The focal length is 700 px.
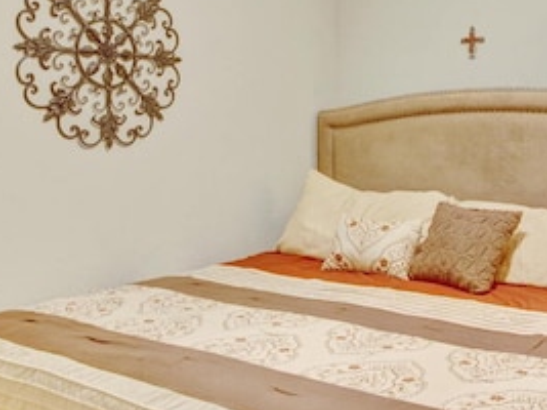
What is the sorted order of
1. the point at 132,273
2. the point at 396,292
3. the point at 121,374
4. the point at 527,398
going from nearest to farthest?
1. the point at 527,398
2. the point at 121,374
3. the point at 396,292
4. the point at 132,273

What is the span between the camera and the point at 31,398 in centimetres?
206

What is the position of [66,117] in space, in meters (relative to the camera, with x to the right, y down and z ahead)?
(-0.79, -0.35, 2.89)

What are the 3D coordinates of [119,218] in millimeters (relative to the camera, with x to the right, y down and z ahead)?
(-621, 39, 3115)

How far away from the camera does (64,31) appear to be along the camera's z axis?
2835 mm

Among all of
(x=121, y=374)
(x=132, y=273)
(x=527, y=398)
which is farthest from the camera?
(x=132, y=273)

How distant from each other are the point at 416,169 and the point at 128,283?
1.48 meters

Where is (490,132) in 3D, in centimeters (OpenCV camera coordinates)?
(106, -35, 331)

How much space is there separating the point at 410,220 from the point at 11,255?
1548 millimetres

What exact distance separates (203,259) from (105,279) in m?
0.53

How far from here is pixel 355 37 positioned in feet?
13.3

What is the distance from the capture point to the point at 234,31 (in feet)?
11.6

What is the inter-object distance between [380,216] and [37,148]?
1.44 metres

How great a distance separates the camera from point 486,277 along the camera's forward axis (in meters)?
2.63

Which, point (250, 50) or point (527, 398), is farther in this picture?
point (250, 50)

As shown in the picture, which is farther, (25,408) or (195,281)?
(195,281)

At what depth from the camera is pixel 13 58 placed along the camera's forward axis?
2.70 metres

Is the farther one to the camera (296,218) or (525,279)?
(296,218)

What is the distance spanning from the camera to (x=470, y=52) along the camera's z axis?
140 inches

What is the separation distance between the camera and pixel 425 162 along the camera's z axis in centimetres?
354

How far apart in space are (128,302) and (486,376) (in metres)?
1.35

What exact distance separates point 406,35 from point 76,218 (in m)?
1.98

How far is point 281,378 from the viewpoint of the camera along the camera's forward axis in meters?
1.84
